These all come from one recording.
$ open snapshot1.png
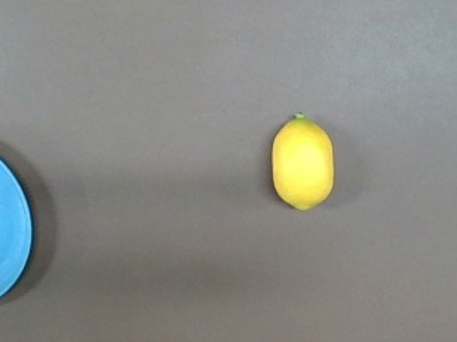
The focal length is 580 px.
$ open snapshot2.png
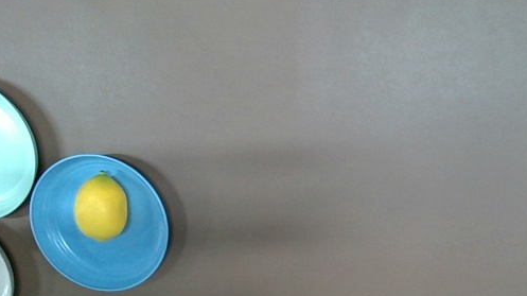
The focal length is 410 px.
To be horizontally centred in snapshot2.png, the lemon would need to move right.
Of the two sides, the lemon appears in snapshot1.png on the right.
